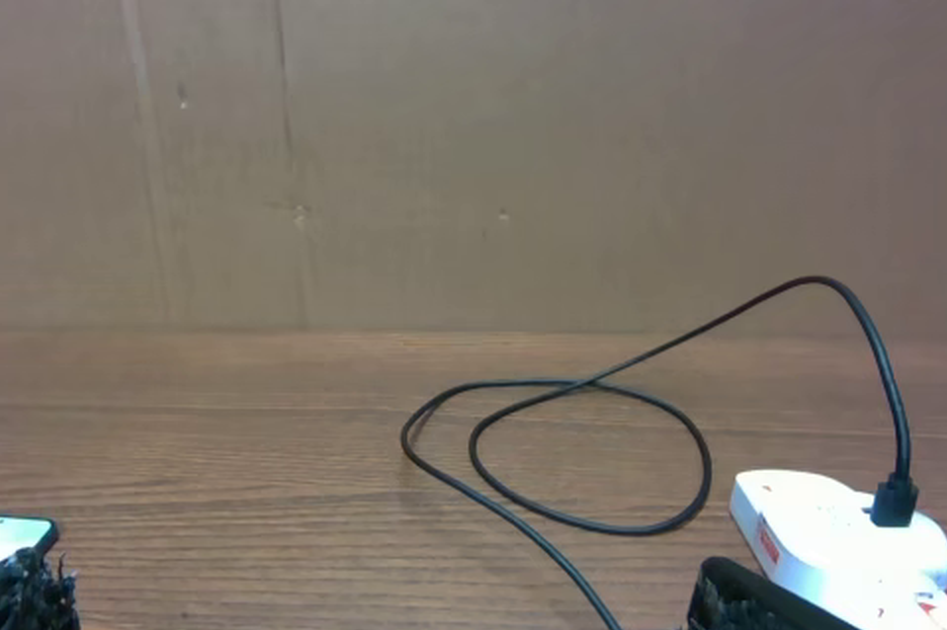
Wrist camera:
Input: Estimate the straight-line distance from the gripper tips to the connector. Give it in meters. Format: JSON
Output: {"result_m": 0.314}
